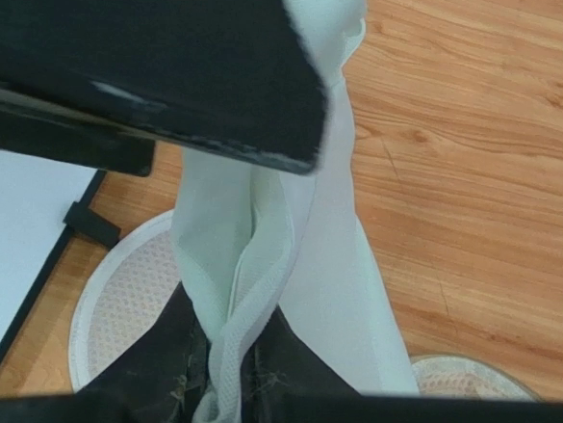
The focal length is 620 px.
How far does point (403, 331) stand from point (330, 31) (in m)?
0.264

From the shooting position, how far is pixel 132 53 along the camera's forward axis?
69 millimetres

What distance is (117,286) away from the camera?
338mm

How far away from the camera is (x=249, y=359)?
0.092 metres

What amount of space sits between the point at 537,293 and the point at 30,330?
287mm

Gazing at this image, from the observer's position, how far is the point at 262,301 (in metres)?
0.097

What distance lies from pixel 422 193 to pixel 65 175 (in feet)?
0.685

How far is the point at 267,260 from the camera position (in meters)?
0.098

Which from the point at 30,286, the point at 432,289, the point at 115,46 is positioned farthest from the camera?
the point at 432,289

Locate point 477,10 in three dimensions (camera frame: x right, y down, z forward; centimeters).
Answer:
(13.3, -13.7, 43.7)

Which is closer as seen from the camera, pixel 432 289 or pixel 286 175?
pixel 286 175

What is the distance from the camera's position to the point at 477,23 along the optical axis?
433 millimetres

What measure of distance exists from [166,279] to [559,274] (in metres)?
0.229

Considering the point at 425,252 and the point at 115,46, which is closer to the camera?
the point at 115,46

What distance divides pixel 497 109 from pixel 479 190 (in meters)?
0.060

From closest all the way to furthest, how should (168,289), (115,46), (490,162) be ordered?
(115,46), (168,289), (490,162)

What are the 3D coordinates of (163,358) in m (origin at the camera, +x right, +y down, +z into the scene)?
(-0.018, 0.022, 0.092)

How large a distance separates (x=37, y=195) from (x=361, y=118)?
20.2 centimetres

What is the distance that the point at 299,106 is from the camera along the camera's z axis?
8.4cm

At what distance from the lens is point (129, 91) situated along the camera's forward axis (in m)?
0.068

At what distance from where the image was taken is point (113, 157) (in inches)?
5.88

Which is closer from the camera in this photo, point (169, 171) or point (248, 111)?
point (248, 111)

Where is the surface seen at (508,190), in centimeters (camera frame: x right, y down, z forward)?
(13.8, -1.3, 39.1)
